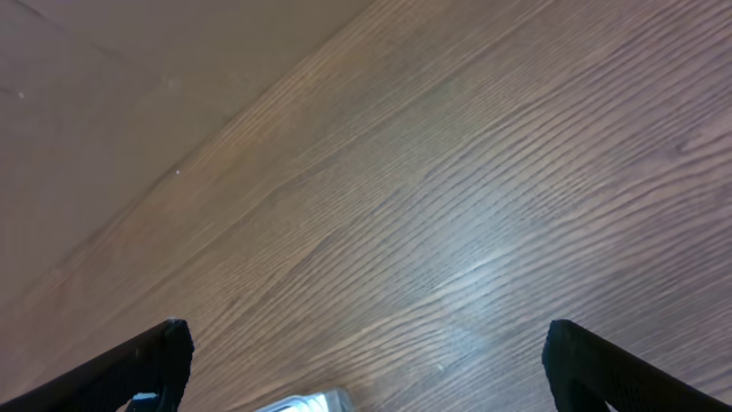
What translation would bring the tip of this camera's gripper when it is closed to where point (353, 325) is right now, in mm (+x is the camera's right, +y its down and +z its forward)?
(-10, 104, 332)

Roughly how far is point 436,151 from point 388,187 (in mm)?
70

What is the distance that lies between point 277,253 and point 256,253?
1.32 inches

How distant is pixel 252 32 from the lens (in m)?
0.461

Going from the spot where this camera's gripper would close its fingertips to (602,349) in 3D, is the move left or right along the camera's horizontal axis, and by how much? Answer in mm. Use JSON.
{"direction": "right", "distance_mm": 48}

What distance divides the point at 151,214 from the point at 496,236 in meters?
0.529

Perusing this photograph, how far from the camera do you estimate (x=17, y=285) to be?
67.9 centimetres

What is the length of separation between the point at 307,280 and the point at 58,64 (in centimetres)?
35.7

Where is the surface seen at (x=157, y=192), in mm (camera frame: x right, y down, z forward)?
(-337, -19, 606)

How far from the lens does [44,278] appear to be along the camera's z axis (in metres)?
0.683

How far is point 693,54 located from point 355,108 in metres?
0.352

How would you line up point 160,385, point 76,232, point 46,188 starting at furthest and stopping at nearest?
1. point 76,232
2. point 46,188
3. point 160,385

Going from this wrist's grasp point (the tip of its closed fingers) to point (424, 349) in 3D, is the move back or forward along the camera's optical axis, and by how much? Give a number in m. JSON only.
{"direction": "forward", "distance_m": 0.296}

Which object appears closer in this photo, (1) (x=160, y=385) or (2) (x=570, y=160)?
(1) (x=160, y=385)

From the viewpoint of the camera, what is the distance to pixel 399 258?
16.62 inches

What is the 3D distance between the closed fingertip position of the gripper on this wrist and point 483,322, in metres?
0.316

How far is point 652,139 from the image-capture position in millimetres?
348

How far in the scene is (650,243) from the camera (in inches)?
13.07

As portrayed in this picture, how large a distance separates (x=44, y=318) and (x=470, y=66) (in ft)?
2.690

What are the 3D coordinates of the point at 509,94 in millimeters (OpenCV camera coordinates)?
(163, -122, 411)

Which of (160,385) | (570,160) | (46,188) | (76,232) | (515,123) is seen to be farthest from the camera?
(76,232)

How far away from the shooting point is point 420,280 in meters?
0.407

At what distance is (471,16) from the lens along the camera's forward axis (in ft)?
1.468

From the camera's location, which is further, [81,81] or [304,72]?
[304,72]

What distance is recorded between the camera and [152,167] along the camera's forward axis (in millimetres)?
583

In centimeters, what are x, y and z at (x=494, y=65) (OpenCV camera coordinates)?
(15.1, -15.9, 42.4)

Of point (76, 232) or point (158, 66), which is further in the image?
point (76, 232)
